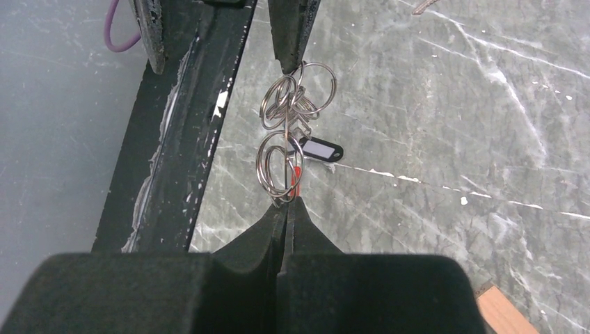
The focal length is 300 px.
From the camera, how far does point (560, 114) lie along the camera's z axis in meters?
0.264

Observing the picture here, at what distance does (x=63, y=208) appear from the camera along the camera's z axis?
367 millimetres

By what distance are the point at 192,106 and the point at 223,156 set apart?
0.073 metres

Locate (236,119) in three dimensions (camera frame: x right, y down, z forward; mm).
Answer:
(-70, -51, 335)

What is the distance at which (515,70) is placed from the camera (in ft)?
0.909

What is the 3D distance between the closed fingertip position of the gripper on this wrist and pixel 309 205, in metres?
0.156

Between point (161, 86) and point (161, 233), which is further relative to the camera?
point (161, 86)

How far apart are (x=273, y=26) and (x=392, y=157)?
19.9 centimetres

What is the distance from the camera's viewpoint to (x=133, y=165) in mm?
351

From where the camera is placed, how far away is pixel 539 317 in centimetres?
24.6

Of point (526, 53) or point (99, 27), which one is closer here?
point (526, 53)

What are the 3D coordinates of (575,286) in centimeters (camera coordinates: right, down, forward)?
(22.3, 9.8, 24.3)

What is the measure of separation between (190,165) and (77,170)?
6.17 inches

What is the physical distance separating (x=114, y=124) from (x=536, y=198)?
0.452m

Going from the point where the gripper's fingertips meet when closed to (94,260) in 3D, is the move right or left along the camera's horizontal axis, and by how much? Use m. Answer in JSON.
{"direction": "left", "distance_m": 0.017}

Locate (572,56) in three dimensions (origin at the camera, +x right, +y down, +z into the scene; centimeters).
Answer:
(24.4, -9.7, 26.8)

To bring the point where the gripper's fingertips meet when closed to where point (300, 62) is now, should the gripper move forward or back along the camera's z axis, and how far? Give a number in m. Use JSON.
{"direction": "back", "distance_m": 0.027}

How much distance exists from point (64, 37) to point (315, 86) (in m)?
0.363

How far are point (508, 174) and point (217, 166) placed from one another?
0.284 m

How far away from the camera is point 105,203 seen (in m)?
0.352

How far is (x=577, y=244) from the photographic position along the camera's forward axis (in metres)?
0.247

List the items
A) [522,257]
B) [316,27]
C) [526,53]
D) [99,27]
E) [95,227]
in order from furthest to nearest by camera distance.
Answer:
[99,27] > [95,227] > [316,27] > [526,53] > [522,257]

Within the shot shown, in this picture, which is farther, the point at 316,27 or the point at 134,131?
the point at 134,131

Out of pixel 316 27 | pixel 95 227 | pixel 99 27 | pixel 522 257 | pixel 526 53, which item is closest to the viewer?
pixel 522 257

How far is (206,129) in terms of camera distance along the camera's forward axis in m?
0.341

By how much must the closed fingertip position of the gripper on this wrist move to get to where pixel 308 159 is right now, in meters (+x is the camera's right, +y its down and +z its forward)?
(0.014, -0.025, 0.161)

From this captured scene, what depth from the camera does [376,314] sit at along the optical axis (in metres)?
0.029
